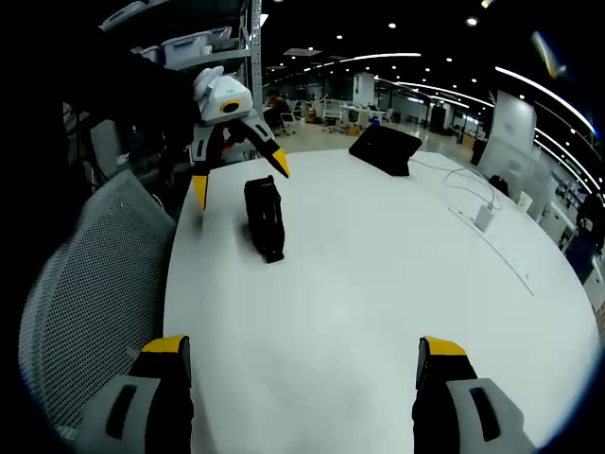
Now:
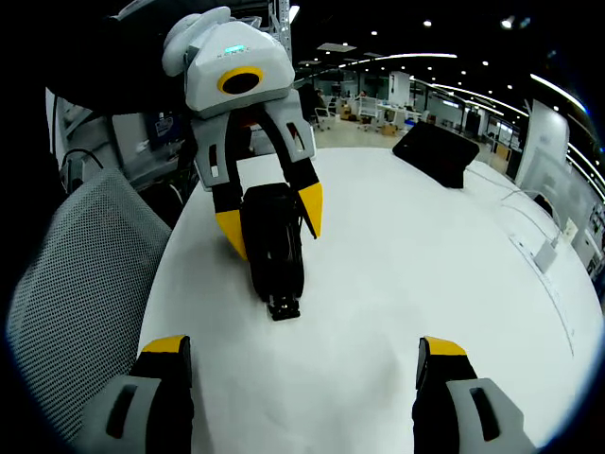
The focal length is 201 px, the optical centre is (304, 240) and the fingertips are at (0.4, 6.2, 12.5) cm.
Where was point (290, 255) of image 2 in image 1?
[276, 219]
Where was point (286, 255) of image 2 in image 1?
[274, 218]
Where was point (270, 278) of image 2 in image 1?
[264, 234]
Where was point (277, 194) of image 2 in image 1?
[266, 182]
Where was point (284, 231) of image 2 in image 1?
[274, 203]
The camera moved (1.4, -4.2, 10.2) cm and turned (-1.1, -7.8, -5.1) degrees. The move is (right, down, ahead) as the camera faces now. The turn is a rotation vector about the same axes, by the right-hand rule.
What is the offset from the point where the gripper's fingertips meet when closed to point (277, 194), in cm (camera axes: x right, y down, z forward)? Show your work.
In image 1: (266, 182)
Lens distortion: too large to triangulate
Depth ≈ 15.3 cm
Right of the camera = (x − centre x) × depth / focal length = (277 − 304) × 15.3 / 201 = -2.1 cm
Down from the camera = (y − centre y) × depth / focal length = (194 − 240) × 15.3 / 201 = -3.5 cm
From the fingertips = (right, down, depth) − fingertips = (-2.1, -3.5, 15.3) − (0.4, 6.2, 12.5) = (-2.5, -9.7, 2.8) cm
Between the fingers? no
